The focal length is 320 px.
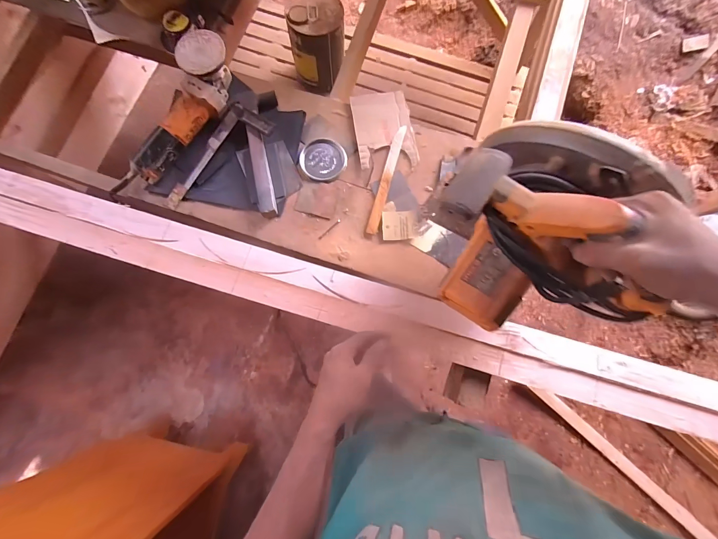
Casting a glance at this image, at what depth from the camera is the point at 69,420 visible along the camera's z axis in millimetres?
1425

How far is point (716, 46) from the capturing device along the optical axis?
132.0 centimetres

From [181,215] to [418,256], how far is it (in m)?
0.471

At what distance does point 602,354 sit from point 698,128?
1.558 meters

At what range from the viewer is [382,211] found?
630mm

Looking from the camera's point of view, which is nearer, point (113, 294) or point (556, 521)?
point (556, 521)

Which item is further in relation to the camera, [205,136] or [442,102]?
[442,102]

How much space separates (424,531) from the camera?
0.759 feet

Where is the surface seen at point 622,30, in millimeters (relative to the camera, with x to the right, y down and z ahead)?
(1141, -1033, 1370)

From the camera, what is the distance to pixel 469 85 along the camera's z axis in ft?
3.519

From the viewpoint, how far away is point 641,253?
25.1 centimetres

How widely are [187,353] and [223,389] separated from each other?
0.225m

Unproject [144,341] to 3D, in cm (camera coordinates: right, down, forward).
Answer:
(-97.4, 32.8, 144.0)

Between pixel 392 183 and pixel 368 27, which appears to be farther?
pixel 368 27

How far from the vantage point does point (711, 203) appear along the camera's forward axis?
128.2cm

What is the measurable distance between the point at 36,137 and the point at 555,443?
242.2 centimetres

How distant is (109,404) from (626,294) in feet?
5.614

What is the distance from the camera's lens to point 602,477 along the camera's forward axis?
1210 millimetres

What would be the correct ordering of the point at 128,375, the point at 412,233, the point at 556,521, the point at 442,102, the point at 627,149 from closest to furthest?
the point at 556,521 → the point at 627,149 → the point at 412,233 → the point at 442,102 → the point at 128,375

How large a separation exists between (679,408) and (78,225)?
1063 mm

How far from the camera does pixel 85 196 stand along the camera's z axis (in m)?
0.585

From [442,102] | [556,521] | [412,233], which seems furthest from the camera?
[442,102]

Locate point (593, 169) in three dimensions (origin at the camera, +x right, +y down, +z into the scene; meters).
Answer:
(0.237, -0.101, 0.320)
